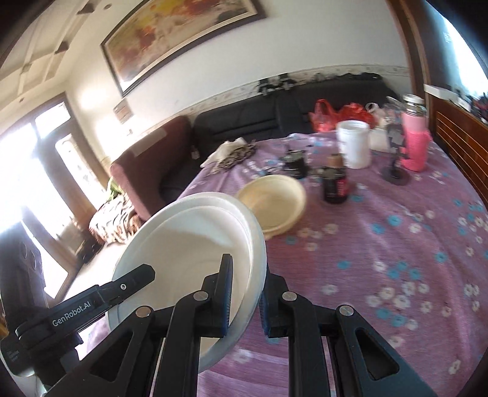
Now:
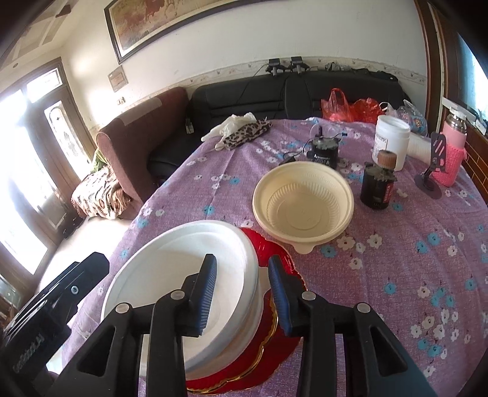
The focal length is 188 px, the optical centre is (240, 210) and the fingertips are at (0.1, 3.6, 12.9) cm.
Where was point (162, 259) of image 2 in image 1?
[160, 242]
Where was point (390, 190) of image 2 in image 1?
[345, 185]
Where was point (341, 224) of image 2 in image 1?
[292, 217]
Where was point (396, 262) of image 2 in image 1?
[351, 243]
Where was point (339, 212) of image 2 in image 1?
[293, 209]
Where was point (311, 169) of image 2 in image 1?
[276, 180]
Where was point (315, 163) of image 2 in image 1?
[278, 175]
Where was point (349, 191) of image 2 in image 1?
[302, 193]
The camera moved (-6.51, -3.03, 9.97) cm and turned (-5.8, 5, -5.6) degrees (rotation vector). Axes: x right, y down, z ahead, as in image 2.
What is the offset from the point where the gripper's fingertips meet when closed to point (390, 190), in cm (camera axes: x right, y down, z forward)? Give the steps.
Match in image 1: (345, 185)
Lens distortion: too large to triangulate
Estimated depth: about 22.8 cm
Right of the camera: about 24.0 cm
Down from the camera: about -3.3 cm
From the fingertips = (right, down, depth) - fingertips = (24.0, -3.3, 22.8) - (0.1, 3.6, 12.9) = (23.9, -6.9, 9.9) cm
If I closed now, would that point be between the fingertips? no
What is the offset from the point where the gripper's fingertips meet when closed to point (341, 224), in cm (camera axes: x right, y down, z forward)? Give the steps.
Match in image 1: (292, 217)
Lens distortion: too large to triangulate
Estimated depth: about 20.9 cm
Right of the camera: about 12.5 cm
Down from the camera: about 1.7 cm
From the fingertips = (right, down, depth) - fingertips = (12.5, 1.7, 20.9) - (0.1, 3.6, 12.9) = (12.4, -1.9, 8.0) cm
If I closed now, would that point be between the fingertips? no
